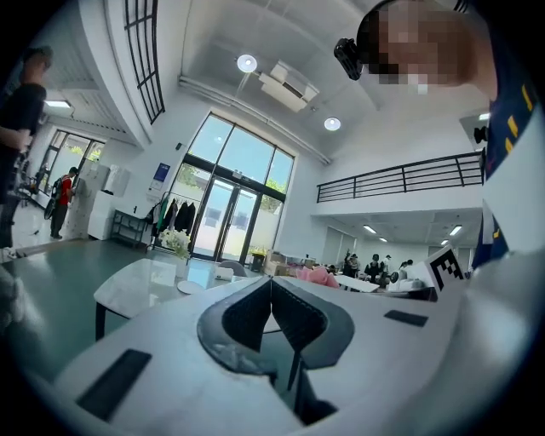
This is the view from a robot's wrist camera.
Less than 600 cm from the camera: is that where point (174, 114) is? Yes or no? Answer: Yes
Can you tell me whether point (198, 152) or point (273, 115) is closer to the camera? Answer: Point (198, 152)
I'd like the distance from the camera to point (273, 243). Answer: 425 cm
Point (335, 204) is how far from point (232, 245)? Answer: 364 cm
What's the distance to point (232, 245) from the camera position? Answer: 372 cm
Range to point (379, 133)? Answer: 308 cm
Please compute the straight-line distance between point (379, 133) and point (273, 115). Answer: 365 cm
